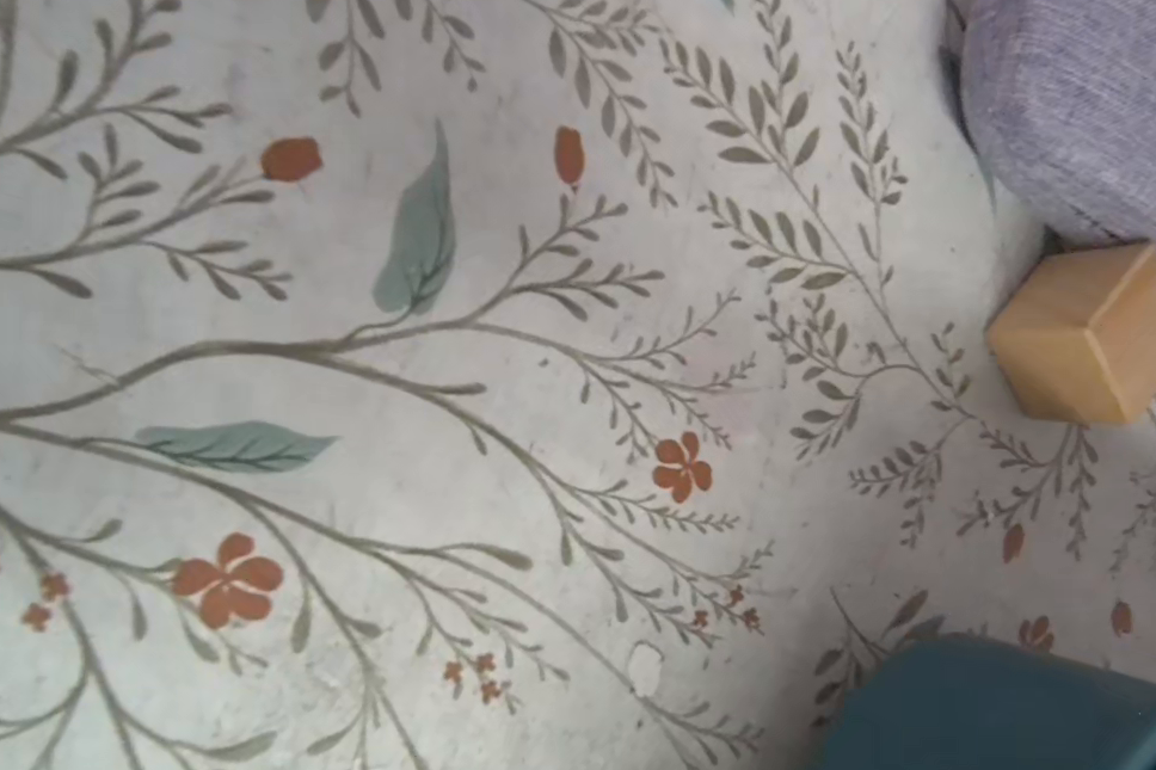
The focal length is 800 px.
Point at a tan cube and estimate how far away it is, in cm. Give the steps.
Location: (1088, 336)
Opposite edges: (1056, 256), (1126, 422)
Size in pixels = √((1126 - 1056)² + (422 - 256)²) = 180 px
True size ≈ 4.3 cm
Distance from the camera = focal length × true size / size in pixels = 800 × 4.3 / 180 = 19.1 cm
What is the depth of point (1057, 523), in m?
0.220
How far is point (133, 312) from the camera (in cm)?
12.9
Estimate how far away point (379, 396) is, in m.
0.146
